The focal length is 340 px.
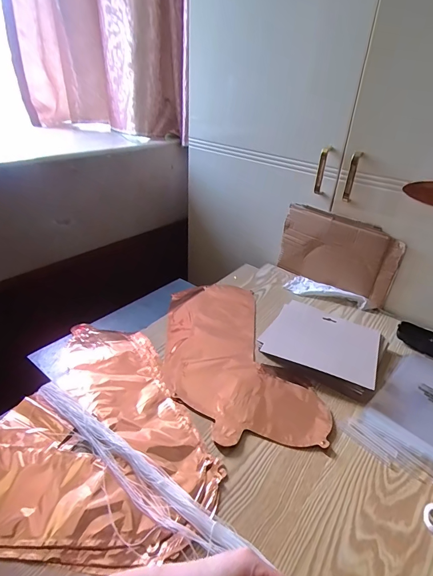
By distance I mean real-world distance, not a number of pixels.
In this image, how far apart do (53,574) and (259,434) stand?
11.30 inches

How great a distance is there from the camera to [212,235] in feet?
4.12

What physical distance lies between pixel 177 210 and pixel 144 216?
148 millimetres

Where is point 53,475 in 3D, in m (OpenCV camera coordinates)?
(-0.208, 0.239, 0.437)

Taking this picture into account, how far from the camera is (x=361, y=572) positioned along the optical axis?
1.217 feet

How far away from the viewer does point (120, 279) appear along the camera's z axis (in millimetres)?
1178

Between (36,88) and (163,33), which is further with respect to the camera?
(36,88)

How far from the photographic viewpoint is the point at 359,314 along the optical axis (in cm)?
78.6

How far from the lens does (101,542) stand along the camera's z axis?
14.74 inches

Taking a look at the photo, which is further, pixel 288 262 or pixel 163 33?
pixel 163 33

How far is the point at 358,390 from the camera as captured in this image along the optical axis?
583 millimetres

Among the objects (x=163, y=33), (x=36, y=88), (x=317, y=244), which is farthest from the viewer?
(x=36, y=88)

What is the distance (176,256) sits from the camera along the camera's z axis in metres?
1.42

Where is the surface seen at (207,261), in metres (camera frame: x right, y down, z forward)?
(-0.033, -0.100, 1.286)

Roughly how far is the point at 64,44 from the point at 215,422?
162.6 cm

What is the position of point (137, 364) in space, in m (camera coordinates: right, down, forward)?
(-0.139, 0.135, 0.608)

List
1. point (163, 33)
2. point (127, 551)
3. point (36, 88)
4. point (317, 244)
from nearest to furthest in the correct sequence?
point (127, 551) → point (317, 244) → point (163, 33) → point (36, 88)

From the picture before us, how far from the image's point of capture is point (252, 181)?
1207 millimetres

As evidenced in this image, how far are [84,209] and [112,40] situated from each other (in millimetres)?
689

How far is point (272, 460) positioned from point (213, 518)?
0.11 m

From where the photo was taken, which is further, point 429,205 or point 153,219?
point 153,219

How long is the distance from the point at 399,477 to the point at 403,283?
16.81 inches

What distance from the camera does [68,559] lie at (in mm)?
365
